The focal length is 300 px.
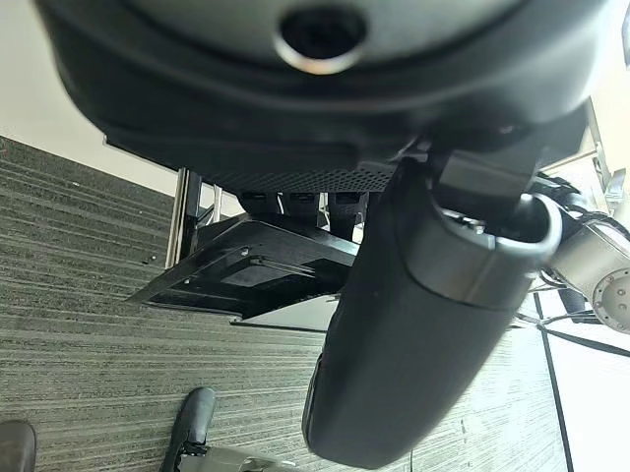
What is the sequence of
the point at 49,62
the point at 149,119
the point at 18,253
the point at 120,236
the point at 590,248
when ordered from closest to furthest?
the point at 149,119
the point at 590,248
the point at 49,62
the point at 18,253
the point at 120,236

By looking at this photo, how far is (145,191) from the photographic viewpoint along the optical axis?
25.66 inches

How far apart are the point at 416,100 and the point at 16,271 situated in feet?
2.293

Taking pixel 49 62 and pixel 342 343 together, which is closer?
pixel 342 343

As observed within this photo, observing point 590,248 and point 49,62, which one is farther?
point 49,62

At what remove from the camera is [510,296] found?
6.0cm

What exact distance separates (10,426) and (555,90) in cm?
73.4

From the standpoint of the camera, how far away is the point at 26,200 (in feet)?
1.701

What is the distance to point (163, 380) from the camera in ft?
1.964

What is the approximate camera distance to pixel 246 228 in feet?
0.467

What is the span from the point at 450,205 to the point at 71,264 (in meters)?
0.692

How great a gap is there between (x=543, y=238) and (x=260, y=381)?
77.9 cm

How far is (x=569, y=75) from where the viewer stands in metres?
0.043

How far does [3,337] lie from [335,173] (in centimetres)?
66.7

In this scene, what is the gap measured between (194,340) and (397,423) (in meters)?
0.670

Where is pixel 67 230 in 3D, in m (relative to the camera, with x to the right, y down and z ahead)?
(-0.483, -0.034, 0.548)

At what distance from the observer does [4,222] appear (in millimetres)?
493

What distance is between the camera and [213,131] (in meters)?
0.058

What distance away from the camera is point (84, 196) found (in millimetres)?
576

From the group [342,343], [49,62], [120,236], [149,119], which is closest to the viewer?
[149,119]

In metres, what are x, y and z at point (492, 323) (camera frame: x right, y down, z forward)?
(0.035, 0.016, 0.063)

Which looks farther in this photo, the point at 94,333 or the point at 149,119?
the point at 94,333

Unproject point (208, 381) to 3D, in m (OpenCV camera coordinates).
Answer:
(-0.265, 0.289, 0.652)
